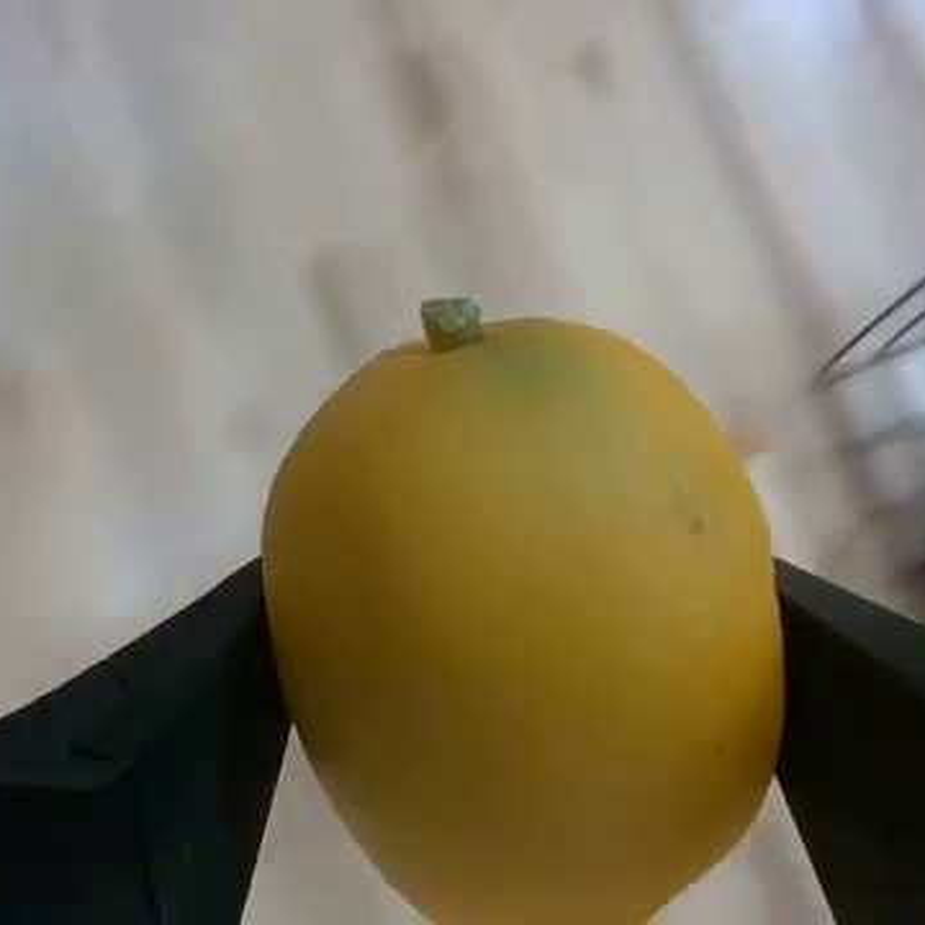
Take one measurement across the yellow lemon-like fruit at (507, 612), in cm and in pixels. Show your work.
Real span ≈ 5.2 cm
Edges: (268, 612), (777, 612)
Span in the image = 777 - 268 = 509 px
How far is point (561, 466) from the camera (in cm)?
7.7
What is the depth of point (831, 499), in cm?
29.9
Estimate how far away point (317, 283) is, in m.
0.27
